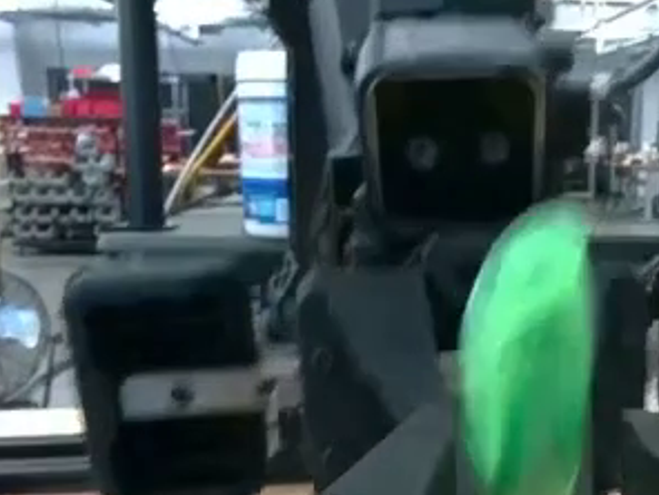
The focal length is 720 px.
Estimate how far from the lens the surface at (199, 34) is.
Options: 5.01 m | 7.80 m
5.01 m
Work out how far the surface at (99, 123) is from the camera's viewpoint.
Options: 2.68 m | 5.47 m | 1.32 m
5.47 m
In this picture, how far from the camera is the surface at (7, 23)?
Options: 5.36 m | 11.06 m
5.36 m
Is the surface at (388, 99) out past 0.085 m from the camera?
Options: No | Yes
Yes
